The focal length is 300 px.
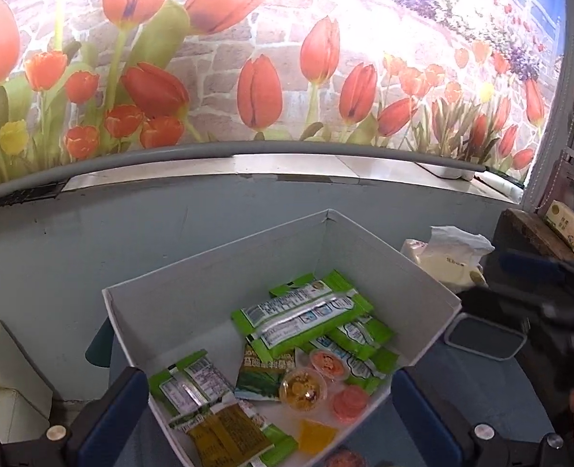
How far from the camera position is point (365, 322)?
33.6 centimetres

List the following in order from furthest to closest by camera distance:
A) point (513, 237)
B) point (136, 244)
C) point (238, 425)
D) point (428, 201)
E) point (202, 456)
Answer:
point (513, 237) > point (428, 201) > point (136, 244) > point (238, 425) > point (202, 456)

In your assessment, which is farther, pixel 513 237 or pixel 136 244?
pixel 513 237

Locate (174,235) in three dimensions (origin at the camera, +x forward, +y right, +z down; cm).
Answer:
(44.6, -17.8, 0.0)

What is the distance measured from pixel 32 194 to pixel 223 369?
0.385 metres

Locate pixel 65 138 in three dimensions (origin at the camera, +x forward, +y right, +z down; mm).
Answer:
(280, -271, -134)

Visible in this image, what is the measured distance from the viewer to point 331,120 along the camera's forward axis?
0.404 metres

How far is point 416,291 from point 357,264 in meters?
0.087

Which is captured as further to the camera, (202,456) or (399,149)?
(399,149)

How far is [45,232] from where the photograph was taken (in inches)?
14.39

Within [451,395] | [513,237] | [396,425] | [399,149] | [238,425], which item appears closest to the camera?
[238,425]

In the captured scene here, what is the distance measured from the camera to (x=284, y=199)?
466mm

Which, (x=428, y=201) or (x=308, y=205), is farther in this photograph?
(x=428, y=201)

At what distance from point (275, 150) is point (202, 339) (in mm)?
262

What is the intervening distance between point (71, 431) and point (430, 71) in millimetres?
563

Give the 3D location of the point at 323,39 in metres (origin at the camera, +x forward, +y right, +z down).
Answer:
(0.328, 0.051, -0.260)

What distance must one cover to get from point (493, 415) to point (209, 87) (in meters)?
0.553

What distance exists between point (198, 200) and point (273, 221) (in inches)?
4.95

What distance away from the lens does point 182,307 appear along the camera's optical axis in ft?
0.928

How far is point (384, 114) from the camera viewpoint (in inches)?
16.70

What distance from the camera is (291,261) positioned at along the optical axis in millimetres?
371

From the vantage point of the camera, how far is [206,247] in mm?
474

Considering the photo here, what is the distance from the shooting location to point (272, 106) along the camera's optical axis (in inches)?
14.39
